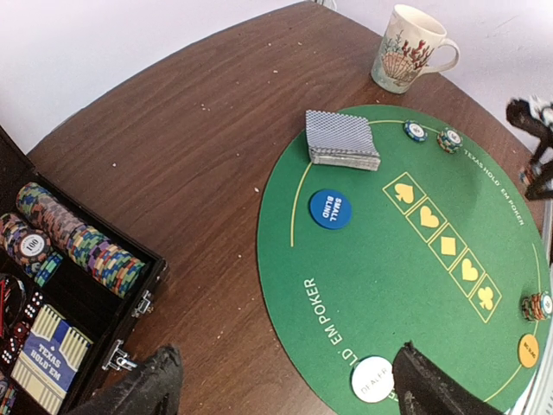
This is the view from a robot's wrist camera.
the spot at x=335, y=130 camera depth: 14 in.
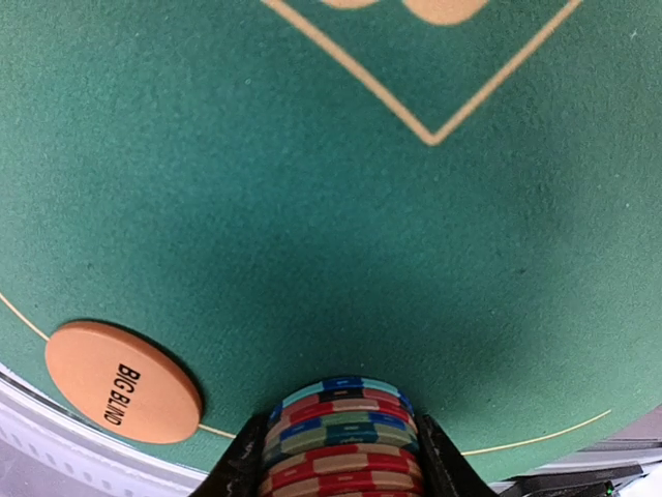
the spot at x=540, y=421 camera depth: 4 in.
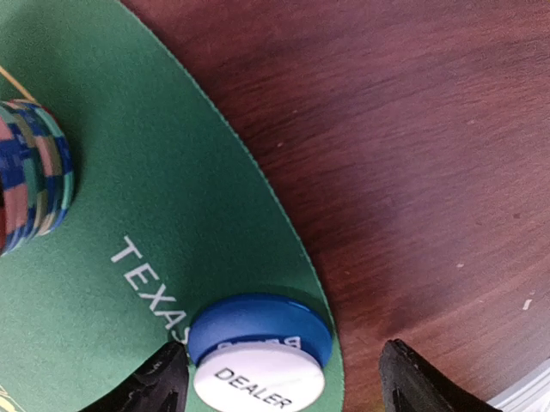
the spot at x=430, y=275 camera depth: 4 in.
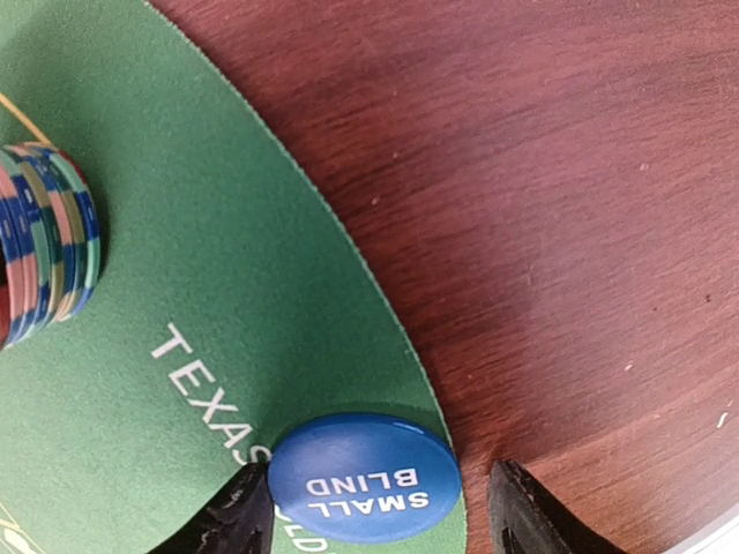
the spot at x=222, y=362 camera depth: 3 in.
